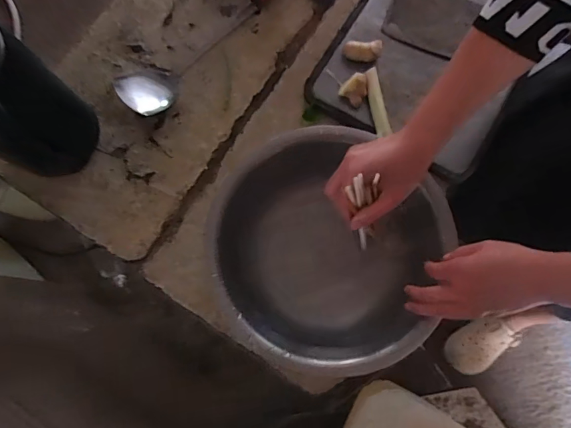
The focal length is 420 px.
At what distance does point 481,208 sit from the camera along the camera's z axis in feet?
2.18

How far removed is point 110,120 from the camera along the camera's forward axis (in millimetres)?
723

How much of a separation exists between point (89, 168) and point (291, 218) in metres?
0.35

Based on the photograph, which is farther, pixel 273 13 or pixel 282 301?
pixel 273 13

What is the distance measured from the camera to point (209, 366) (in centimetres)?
111.5

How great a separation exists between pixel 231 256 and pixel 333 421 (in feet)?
2.25

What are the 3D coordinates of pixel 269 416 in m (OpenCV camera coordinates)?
(-0.039, 0.486, 1.020)

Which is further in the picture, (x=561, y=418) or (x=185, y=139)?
(x=561, y=418)

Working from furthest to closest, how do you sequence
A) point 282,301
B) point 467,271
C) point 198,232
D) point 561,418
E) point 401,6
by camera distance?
point 561,418
point 401,6
point 198,232
point 282,301
point 467,271

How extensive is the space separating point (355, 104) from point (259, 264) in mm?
304

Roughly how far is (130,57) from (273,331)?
537 mm

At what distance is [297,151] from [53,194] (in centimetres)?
39.9

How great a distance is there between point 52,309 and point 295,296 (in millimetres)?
732

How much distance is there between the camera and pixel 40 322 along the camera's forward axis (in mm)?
1005

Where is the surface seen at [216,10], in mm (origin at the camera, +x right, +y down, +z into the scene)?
(-126, -369, 771)

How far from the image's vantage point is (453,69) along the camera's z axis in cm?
42.4

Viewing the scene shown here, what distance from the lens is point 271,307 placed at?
58.9 cm

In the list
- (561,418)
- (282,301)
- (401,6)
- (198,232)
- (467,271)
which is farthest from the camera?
(561,418)

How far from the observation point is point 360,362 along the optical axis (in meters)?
0.52

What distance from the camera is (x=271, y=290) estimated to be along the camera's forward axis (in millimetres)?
599

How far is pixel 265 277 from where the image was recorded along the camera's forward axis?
0.60 metres

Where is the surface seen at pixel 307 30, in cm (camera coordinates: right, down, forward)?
(4.0, -32.6, 75.5)

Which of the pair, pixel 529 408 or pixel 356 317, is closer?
pixel 356 317
